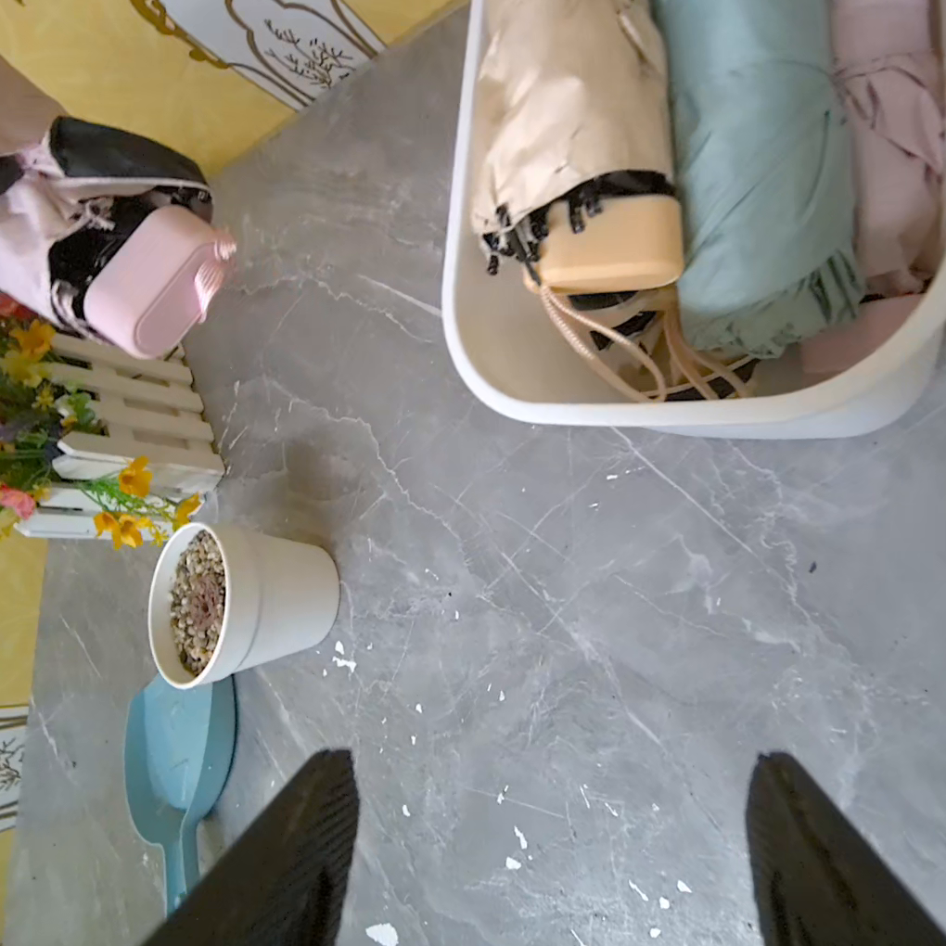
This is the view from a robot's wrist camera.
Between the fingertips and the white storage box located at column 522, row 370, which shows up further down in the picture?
the fingertips
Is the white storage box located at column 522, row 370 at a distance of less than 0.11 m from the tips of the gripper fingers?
no
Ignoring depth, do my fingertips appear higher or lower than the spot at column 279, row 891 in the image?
higher
